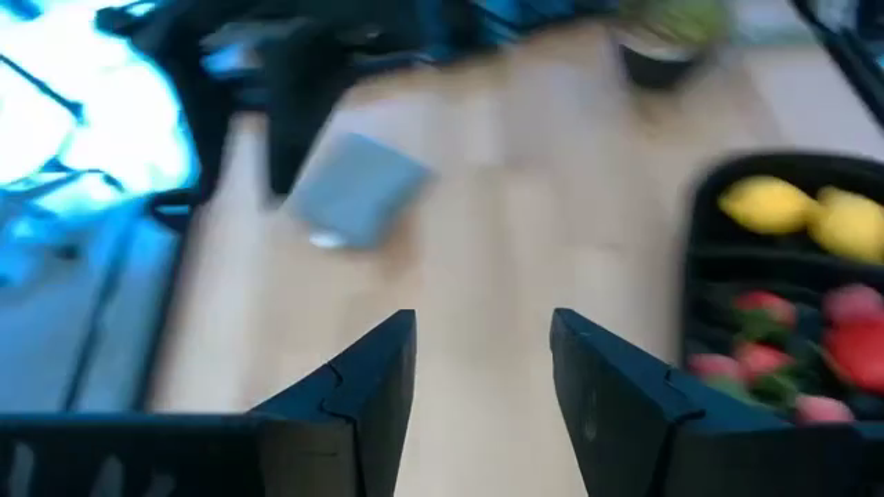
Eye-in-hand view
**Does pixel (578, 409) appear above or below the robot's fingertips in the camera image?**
Below

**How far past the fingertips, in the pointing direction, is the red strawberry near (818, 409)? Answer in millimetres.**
Roughly 132 mm

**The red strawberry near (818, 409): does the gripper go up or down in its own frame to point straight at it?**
Down

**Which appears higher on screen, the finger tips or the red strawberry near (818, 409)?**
The finger tips

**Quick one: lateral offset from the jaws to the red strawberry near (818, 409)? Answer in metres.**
Right by 0.224 m

